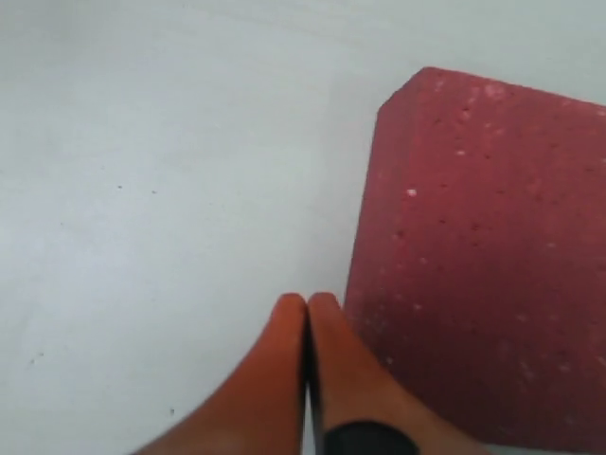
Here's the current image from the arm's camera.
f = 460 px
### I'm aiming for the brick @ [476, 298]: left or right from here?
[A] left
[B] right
B

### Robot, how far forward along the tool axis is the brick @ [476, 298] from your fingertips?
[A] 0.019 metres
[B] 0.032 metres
B

